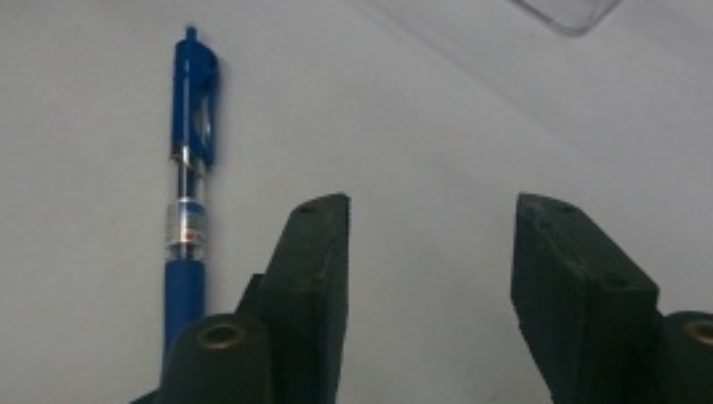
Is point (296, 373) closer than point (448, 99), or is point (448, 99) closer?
point (296, 373)

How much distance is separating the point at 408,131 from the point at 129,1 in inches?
5.14

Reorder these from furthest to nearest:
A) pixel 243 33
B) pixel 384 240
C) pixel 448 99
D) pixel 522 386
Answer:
pixel 243 33 > pixel 448 99 > pixel 384 240 > pixel 522 386

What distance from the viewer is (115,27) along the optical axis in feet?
0.765

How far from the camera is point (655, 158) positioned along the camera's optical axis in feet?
0.604

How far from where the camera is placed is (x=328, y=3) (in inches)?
8.96

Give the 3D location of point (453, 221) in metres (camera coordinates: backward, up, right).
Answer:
(-0.182, -0.006, 0.031)

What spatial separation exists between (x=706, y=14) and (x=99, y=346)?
9.32 inches

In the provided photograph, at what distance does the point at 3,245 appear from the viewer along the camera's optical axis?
0.637 ft

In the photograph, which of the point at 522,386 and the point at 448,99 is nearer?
the point at 522,386

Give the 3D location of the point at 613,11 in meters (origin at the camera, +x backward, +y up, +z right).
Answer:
(-0.212, 0.071, 0.096)

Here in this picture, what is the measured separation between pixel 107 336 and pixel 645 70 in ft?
0.650

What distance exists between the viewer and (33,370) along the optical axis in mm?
174

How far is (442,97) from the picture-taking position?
0.203 meters

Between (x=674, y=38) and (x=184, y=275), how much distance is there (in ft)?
0.614

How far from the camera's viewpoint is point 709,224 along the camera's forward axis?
172mm

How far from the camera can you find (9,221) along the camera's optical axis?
198 mm

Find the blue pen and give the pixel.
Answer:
[190,190]
